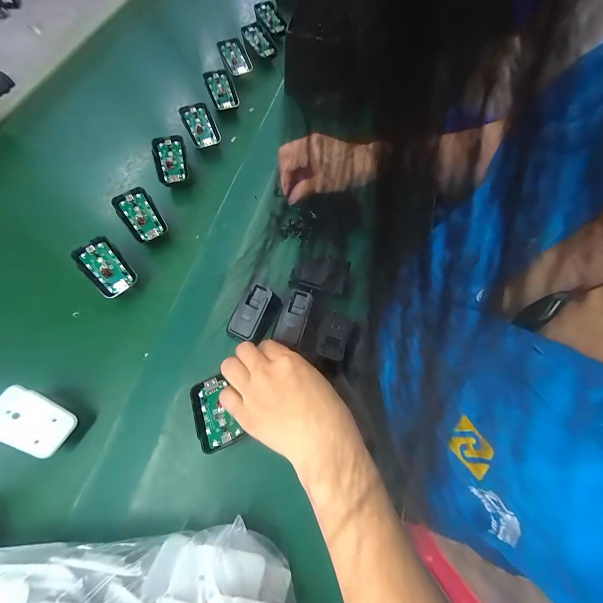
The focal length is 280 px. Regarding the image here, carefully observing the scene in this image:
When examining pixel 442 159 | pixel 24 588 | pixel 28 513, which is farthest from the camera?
pixel 442 159

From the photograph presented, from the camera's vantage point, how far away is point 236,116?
461 mm

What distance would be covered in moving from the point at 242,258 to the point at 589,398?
13.23 inches

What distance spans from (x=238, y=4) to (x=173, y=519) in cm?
159.2

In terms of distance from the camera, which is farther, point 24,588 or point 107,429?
point 107,429

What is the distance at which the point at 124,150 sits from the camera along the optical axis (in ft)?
2.206

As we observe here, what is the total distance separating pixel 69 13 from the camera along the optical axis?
636 mm

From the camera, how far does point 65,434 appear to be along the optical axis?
263 millimetres

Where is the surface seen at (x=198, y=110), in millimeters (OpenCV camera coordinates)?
(-158, -294, 426)

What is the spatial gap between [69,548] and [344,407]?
24.4cm

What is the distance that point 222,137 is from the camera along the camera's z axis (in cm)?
43.3

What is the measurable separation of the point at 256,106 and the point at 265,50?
0.125 metres

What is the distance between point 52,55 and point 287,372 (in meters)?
0.878

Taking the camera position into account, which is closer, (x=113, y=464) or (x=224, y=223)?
(x=113, y=464)

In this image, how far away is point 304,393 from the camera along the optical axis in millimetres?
208

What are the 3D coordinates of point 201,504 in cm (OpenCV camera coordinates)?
(-9.6, 19.3, 26.5)

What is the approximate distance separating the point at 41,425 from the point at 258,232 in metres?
0.304

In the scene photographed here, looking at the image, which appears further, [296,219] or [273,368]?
[296,219]

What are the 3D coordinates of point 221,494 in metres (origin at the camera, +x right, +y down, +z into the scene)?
(-0.079, 0.191, 0.274)

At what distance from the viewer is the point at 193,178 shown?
16.17 inches

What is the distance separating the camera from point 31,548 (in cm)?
22.0

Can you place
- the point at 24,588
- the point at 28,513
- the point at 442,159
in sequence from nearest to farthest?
1. the point at 24,588
2. the point at 28,513
3. the point at 442,159

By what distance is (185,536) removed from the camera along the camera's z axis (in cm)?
23.2
